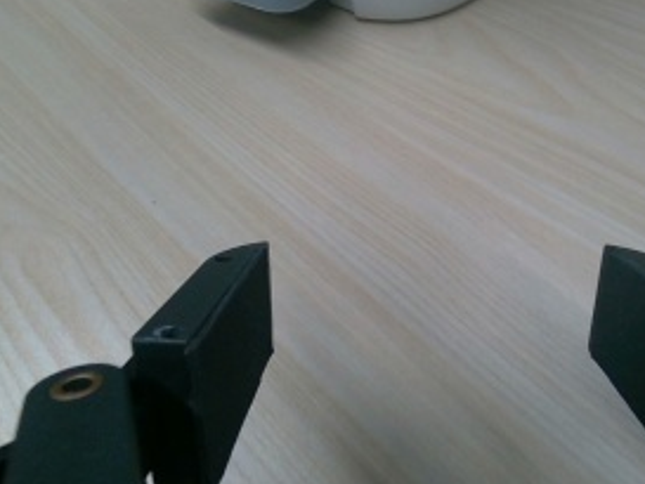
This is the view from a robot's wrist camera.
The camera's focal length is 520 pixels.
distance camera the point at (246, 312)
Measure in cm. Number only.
8.6
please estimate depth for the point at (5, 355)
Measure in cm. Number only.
15.2
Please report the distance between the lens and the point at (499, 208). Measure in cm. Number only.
15.8
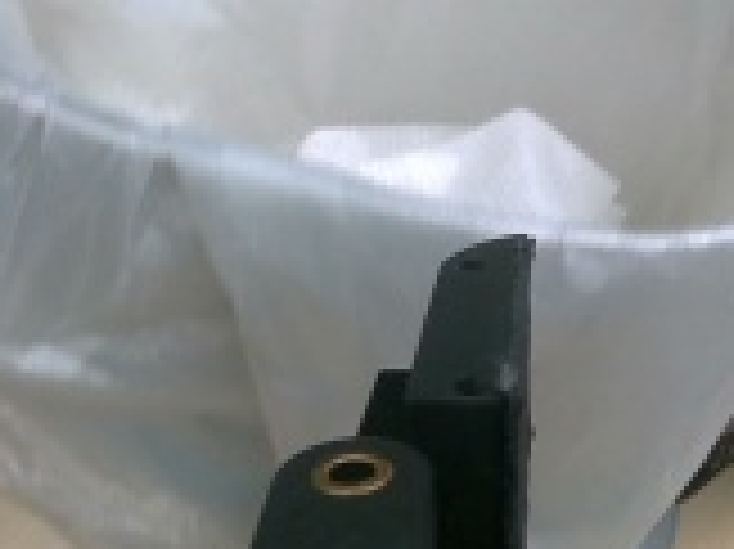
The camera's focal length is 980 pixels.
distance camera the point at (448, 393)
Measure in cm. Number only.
7.6
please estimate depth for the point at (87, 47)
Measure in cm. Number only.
26.0
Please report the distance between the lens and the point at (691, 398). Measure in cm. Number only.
19.1
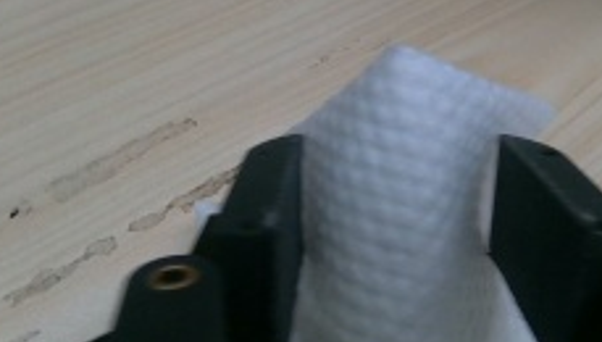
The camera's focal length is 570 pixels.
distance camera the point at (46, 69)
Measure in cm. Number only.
19.3
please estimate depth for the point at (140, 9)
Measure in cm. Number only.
20.7
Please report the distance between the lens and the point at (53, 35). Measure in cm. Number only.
20.1
